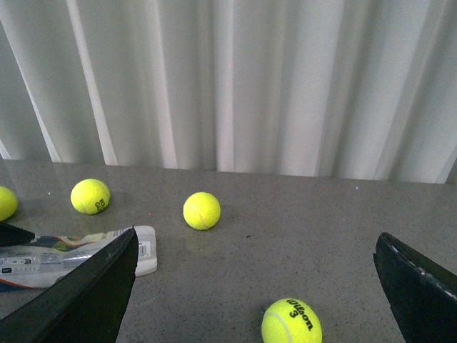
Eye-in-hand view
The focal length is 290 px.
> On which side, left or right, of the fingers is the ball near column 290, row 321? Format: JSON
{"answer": "right"}
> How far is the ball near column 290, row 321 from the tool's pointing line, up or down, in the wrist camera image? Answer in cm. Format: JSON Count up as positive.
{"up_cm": -22.1}
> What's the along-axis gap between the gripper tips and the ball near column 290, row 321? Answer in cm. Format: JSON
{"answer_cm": 10.9}
